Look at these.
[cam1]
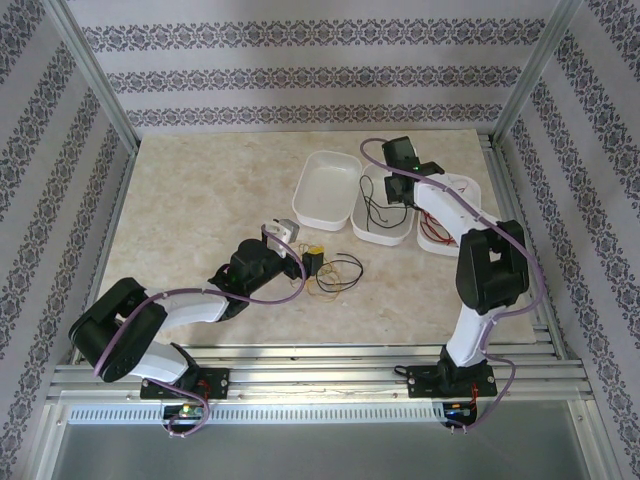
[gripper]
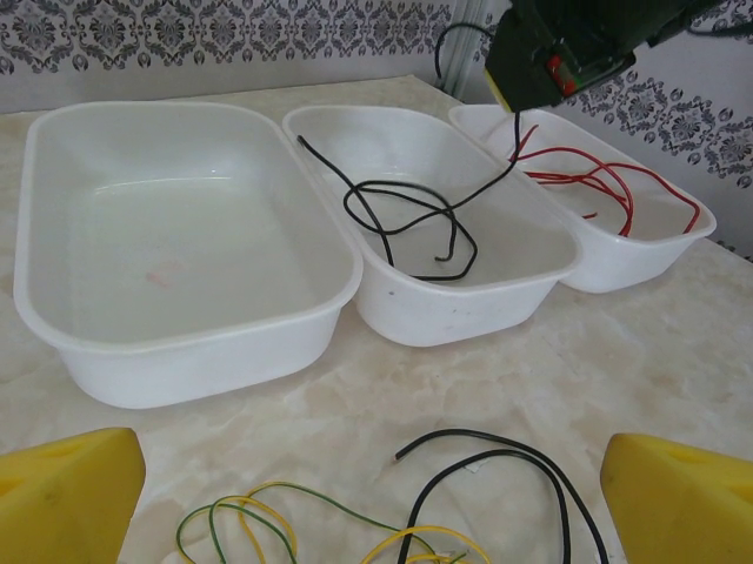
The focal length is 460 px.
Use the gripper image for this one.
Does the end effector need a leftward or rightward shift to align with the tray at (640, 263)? Right
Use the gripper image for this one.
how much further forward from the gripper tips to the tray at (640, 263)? 0.259 meters
